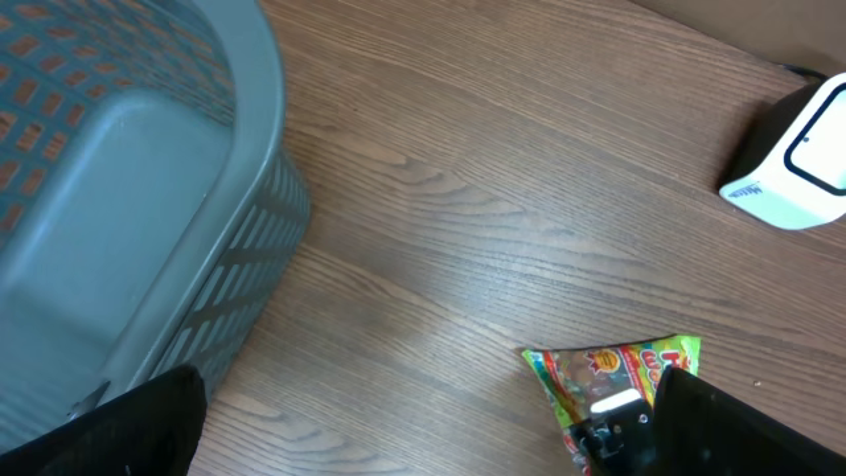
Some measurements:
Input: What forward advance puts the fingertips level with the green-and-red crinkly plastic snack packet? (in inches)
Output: 10.0
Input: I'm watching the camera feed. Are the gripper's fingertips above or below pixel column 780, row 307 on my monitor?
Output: below
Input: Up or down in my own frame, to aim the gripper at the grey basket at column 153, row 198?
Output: down
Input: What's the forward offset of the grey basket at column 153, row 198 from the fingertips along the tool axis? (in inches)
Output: 13.2
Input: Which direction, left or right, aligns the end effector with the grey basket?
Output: left
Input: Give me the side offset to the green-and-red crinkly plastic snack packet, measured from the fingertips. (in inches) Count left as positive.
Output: -6.2
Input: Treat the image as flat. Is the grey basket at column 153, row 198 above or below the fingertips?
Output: above
